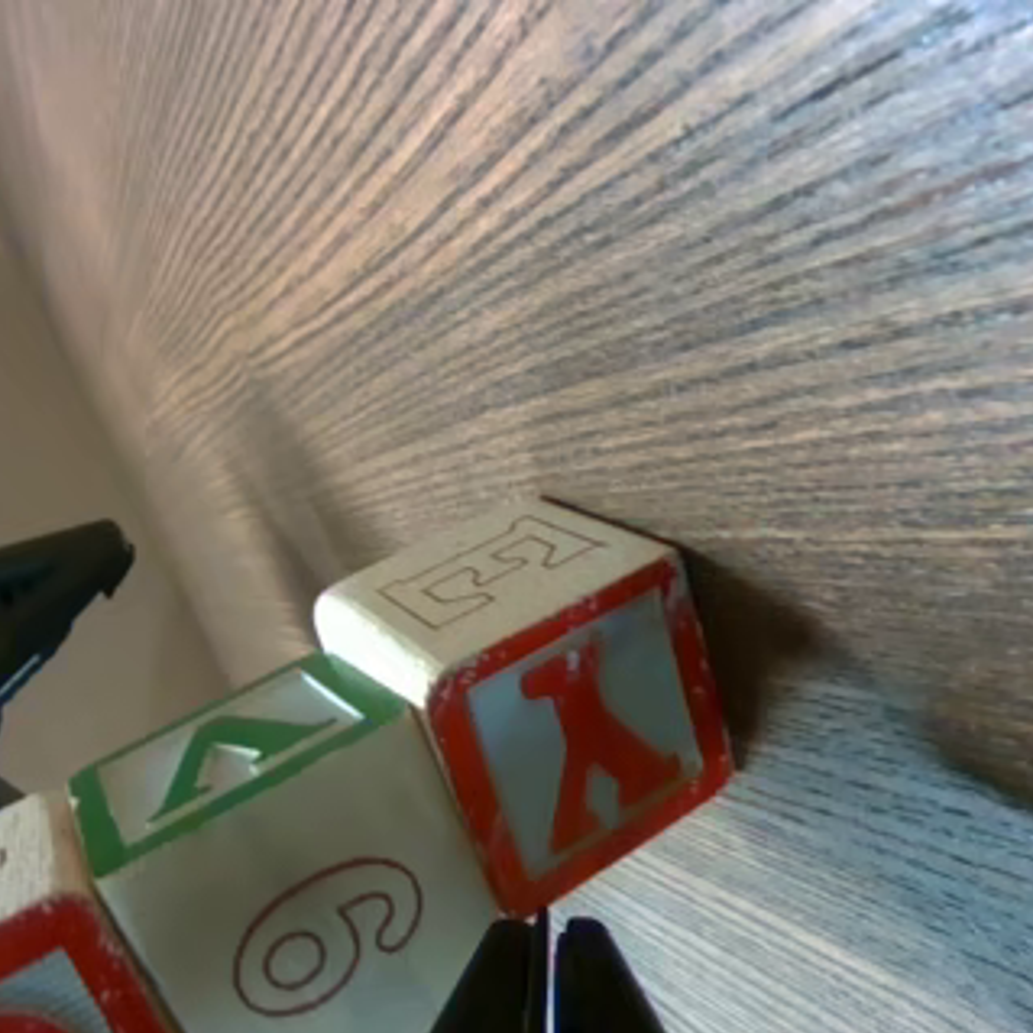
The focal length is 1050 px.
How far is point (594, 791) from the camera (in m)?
0.10
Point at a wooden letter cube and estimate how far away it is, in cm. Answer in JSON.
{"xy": [519, 626], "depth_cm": 9.7}
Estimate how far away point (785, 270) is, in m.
0.07
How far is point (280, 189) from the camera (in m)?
0.16
